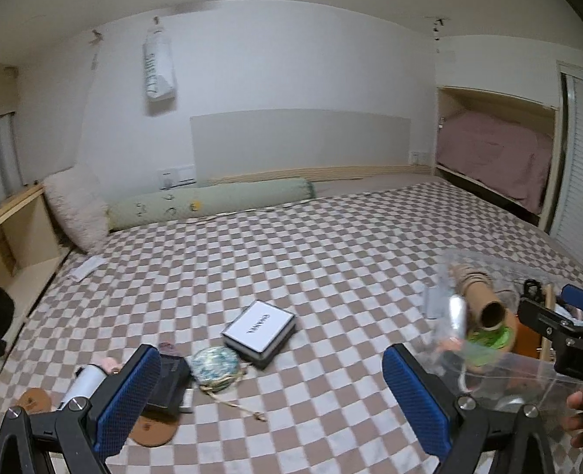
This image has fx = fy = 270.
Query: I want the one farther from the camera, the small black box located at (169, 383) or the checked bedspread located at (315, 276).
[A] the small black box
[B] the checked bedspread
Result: B
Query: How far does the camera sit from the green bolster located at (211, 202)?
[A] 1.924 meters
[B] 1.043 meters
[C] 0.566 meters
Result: B
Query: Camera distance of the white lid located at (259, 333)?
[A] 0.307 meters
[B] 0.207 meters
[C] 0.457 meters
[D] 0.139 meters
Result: C
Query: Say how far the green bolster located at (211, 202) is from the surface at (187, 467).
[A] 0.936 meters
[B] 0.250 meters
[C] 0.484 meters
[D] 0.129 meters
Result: A
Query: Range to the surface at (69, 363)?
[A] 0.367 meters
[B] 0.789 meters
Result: A
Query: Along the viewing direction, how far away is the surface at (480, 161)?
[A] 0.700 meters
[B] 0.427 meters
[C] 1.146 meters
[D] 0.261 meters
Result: C
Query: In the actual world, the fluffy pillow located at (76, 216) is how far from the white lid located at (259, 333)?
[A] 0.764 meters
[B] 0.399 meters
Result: A
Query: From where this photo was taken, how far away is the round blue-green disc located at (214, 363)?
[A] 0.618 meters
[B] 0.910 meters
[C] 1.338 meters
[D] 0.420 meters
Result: D
